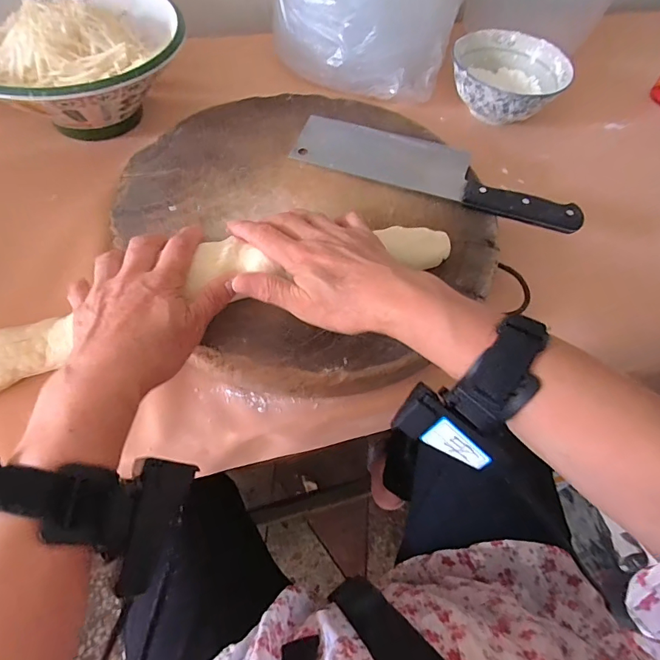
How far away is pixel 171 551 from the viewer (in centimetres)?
40.1

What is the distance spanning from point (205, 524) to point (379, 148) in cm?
43.5

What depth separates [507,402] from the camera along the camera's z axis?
0.802ft

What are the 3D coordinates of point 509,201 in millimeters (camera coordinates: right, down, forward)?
(173, -124, 407)

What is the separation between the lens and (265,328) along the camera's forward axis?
33.7 centimetres

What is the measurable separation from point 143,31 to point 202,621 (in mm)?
633

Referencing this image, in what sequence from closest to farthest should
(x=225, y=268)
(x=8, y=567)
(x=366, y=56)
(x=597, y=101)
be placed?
1. (x=8, y=567)
2. (x=225, y=268)
3. (x=366, y=56)
4. (x=597, y=101)

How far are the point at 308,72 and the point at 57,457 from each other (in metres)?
0.552

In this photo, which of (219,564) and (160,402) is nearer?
(160,402)

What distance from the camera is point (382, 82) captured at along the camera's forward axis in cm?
54.7

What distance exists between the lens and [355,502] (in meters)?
0.986

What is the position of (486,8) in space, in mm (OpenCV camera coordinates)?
(240, -492, 650)

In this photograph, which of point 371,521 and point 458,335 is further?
point 371,521

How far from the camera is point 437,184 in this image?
427 millimetres

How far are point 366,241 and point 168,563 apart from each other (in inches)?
13.54

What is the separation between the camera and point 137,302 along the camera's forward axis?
272 millimetres

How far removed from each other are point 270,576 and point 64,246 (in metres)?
0.415

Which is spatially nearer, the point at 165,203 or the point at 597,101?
the point at 165,203

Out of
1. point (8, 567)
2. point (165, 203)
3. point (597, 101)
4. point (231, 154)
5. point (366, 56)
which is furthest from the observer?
point (597, 101)

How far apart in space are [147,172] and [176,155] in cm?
3.6

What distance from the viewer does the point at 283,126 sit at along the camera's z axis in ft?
1.529

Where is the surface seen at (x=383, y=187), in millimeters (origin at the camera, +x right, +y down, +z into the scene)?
(54, -143, 427)

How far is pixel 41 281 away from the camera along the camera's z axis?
41.0 centimetres
